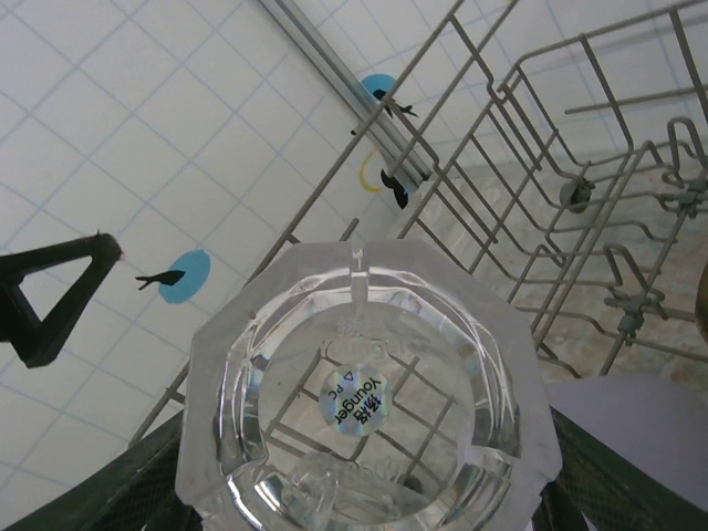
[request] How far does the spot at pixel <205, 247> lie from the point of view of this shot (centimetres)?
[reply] 61 centimetres.
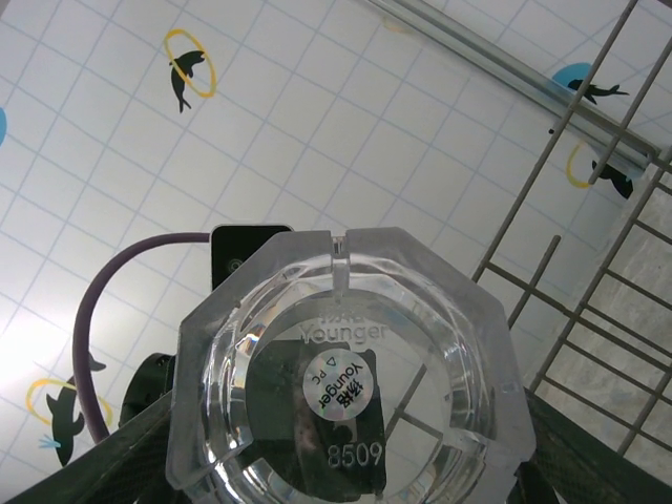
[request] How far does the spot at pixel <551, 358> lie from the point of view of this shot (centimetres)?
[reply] 29 centimetres.
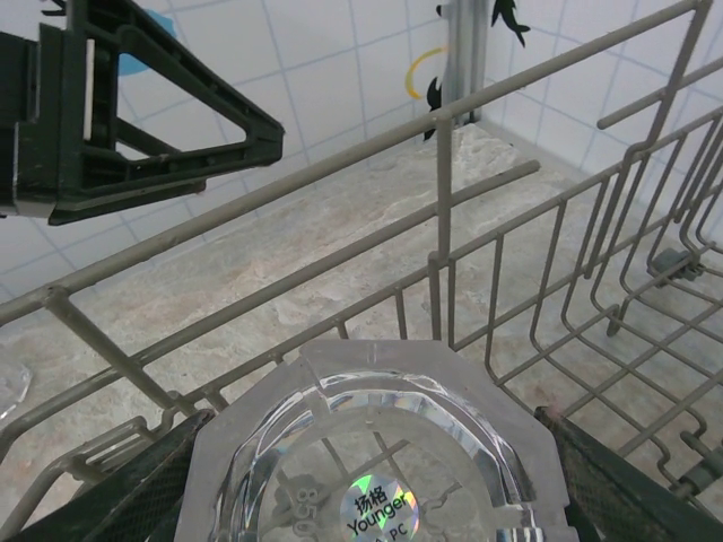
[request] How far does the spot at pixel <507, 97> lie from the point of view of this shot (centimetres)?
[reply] 56 centimetres.
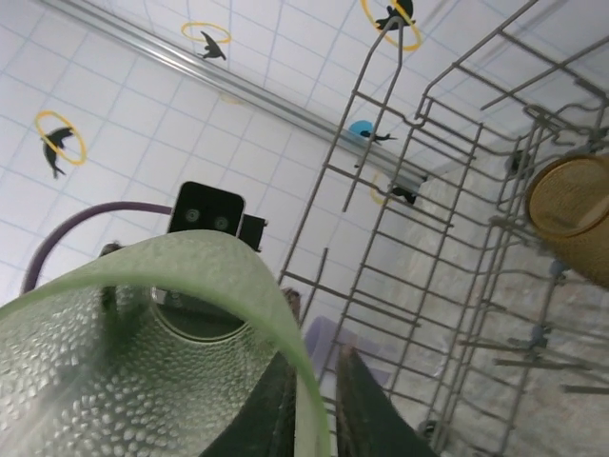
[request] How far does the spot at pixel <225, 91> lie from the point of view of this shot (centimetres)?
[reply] 73 centimetres.
